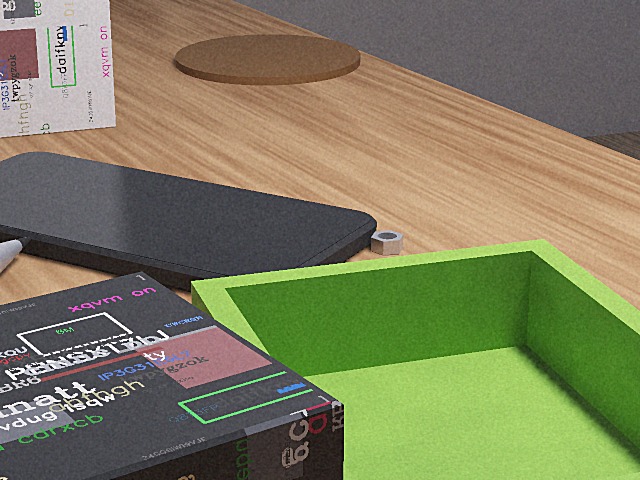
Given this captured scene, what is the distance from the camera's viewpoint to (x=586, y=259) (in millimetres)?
466

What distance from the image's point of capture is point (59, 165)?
533 mm

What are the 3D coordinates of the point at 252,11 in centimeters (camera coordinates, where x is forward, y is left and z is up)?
(83.8, 4.0, 13.4)

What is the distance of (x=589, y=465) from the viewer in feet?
1.10

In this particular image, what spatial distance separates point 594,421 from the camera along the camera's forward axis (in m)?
0.35

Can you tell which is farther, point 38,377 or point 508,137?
point 508,137

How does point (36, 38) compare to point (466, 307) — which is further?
point (36, 38)

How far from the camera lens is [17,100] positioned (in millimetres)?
591

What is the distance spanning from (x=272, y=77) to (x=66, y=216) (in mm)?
216

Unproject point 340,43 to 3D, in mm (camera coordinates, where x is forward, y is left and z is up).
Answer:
(741, -11, 102)

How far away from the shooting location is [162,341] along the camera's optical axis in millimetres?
234

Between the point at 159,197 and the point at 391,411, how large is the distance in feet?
0.55

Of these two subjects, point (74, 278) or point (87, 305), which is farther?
point (74, 278)

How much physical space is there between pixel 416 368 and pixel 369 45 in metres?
2.87

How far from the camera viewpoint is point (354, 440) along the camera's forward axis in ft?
1.13

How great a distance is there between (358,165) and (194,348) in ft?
1.09

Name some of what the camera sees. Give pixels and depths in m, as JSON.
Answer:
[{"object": "nut", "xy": [387, 242], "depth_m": 0.467}, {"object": "coaster", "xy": [267, 59], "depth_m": 0.708}]

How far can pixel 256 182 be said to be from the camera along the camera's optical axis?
1.773 feet
